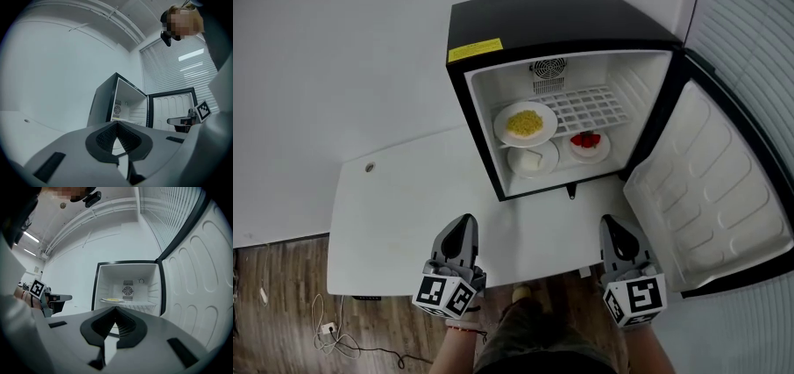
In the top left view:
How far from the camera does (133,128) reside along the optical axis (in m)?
0.073

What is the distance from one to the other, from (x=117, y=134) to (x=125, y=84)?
29.7 cm

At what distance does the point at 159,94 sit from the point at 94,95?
2.055ft

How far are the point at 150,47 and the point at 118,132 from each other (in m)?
1.398

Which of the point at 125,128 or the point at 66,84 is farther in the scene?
the point at 66,84

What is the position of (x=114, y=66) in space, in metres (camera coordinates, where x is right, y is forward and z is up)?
(-0.031, 0.821, 0.437)

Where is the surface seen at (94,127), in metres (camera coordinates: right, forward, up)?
(-0.034, 0.073, -0.052)

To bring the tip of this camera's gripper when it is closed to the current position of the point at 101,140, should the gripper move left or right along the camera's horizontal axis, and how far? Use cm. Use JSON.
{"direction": "left", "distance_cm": 2.8}

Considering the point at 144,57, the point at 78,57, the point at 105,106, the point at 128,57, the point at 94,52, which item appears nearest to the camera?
the point at 105,106

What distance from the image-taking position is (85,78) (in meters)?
0.529

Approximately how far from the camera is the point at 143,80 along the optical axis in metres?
0.719

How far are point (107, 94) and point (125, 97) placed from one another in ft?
0.869

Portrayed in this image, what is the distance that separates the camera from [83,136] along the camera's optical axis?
4.9cm

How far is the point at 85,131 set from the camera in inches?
2.38

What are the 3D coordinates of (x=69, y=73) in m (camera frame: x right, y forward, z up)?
(-0.468, 0.430, 0.204)

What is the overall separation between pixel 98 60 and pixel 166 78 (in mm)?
880

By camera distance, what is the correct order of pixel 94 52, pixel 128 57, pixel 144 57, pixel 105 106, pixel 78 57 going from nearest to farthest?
pixel 105 106
pixel 78 57
pixel 94 52
pixel 144 57
pixel 128 57

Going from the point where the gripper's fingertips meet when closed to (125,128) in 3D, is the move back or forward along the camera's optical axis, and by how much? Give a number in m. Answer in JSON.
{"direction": "back", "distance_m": 0.029}

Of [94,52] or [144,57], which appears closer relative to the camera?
[94,52]

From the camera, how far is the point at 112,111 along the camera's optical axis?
0.240 metres

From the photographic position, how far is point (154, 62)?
656mm

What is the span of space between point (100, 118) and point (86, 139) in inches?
8.88

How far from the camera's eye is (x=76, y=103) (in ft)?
1.409

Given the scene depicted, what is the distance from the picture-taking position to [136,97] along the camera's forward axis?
1.627 ft

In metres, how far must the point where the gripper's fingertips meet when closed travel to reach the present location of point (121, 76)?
0.265

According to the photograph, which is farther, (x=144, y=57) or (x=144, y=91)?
(x=144, y=57)

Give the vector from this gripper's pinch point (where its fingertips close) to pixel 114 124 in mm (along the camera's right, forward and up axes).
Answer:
(-12, -16, -2)
